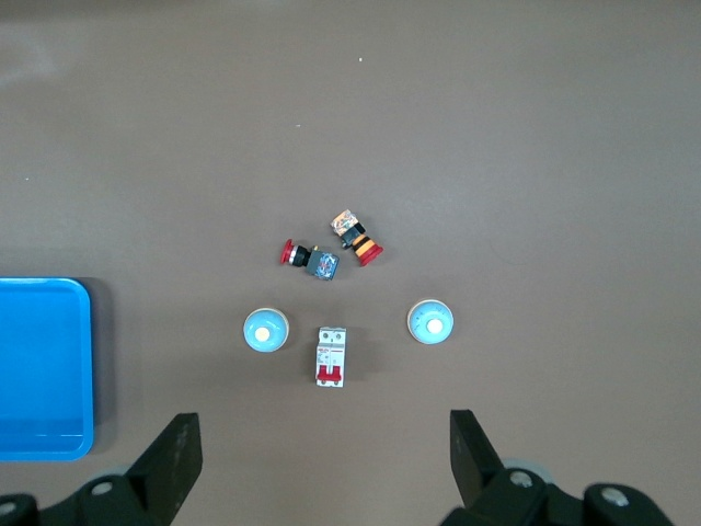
Give the true size of the circuit breaker seen at 330,357 along its longest axis.
7.8 cm

How much jaw opening does the circuit breaker seen at 330,357 require?
3.7 cm

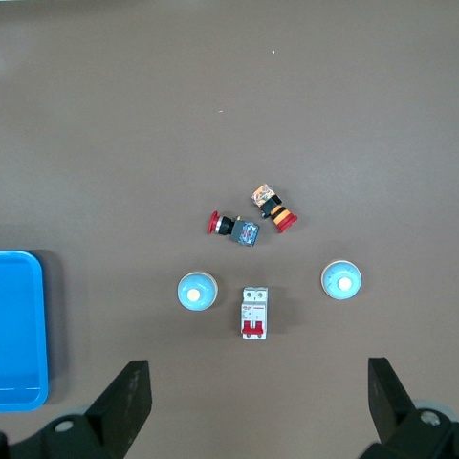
Give the true size of the white circuit breaker seen at 253,312 along its longest axis.
7.9 cm

How much jaw opening does the white circuit breaker seen at 253,312 require?
3.8 cm

